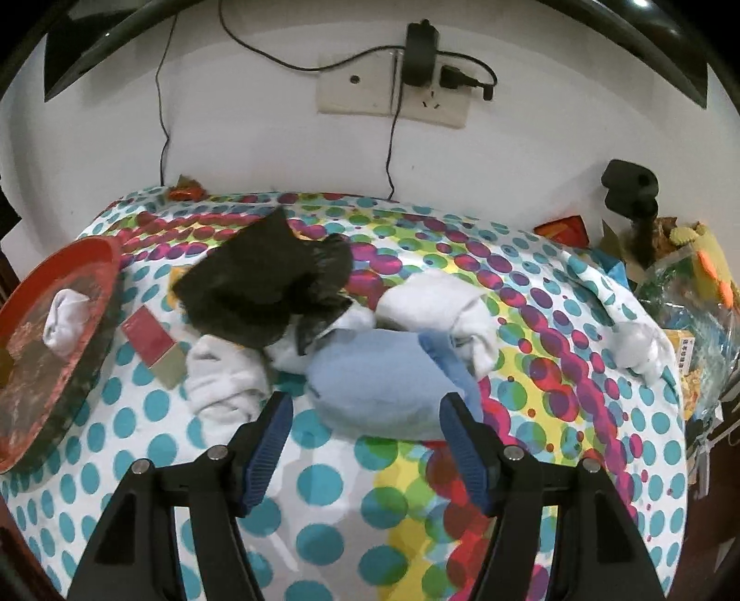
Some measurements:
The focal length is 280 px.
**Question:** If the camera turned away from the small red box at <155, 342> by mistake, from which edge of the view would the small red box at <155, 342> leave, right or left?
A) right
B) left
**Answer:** B)

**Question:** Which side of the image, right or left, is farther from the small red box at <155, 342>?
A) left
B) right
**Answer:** B)

